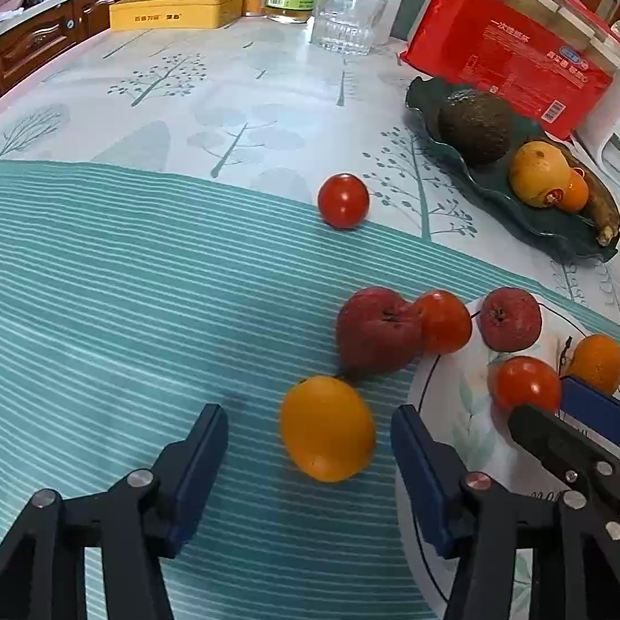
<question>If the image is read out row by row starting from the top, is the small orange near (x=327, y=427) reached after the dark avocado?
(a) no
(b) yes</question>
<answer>b</answer>
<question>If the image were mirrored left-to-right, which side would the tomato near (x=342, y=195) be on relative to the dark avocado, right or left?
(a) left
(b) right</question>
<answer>b</answer>
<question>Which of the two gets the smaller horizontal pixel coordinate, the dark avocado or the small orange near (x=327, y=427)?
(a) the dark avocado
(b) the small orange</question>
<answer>b</answer>
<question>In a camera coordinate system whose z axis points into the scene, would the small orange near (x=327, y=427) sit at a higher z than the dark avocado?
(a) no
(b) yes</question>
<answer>a</answer>
